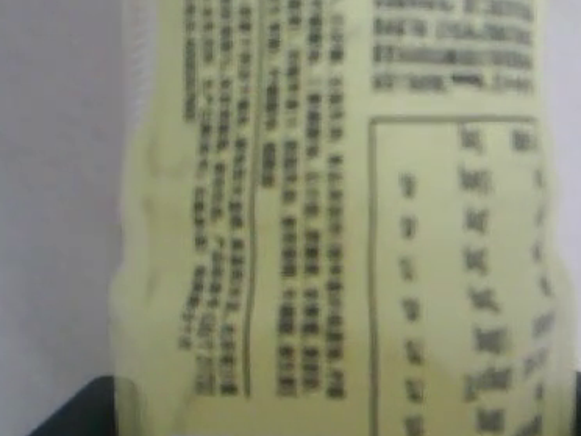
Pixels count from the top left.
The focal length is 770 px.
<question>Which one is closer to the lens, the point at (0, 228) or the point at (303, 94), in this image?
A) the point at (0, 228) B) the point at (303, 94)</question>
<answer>B) the point at (303, 94)</answer>
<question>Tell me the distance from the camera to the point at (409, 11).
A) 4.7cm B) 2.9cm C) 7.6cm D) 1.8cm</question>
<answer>C) 7.6cm</answer>
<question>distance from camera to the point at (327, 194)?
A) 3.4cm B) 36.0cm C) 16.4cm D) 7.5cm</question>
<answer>D) 7.5cm</answer>
